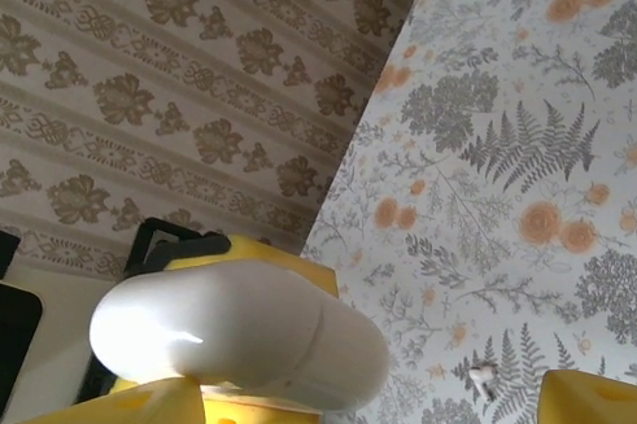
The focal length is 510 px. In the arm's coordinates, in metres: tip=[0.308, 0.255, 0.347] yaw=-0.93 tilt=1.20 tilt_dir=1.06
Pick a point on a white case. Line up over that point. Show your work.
White case: at (239, 333)
Where the gripper would land: (370, 396)
Offset right in the image: about -0.002 m
Offset up in the image: about 0.006 m
Image right, in the arm's axes = (cos(yaw), sin(yaw)) = (cos(-0.93), sin(-0.93)) = (0.598, -0.802)
Image up, in the arm's axes = (-sin(yaw), cos(yaw)) = (0.802, 0.598)
Move = offset right * image right + offset up * image up = -0.002 * (0.598, -0.802) + 0.006 * (0.802, 0.598) = (0.004, 0.005) m
New position = tip + move = (0.308, 0.255) + (0.004, 0.005) = (0.312, 0.260) m
Distance to move = sqrt(0.004^2 + 0.005^2) = 0.006 m
Lined up before the move (within 0.02 m)? 0.006 < 0.02, so yes
